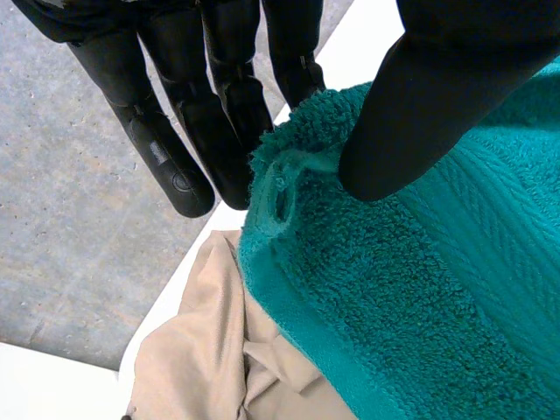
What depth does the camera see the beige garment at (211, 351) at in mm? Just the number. 323
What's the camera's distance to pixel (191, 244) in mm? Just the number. 604
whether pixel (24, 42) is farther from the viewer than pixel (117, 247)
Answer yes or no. no
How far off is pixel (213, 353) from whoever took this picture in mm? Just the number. 320
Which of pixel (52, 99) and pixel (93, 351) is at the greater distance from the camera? pixel (93, 351)
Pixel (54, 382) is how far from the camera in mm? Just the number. 489
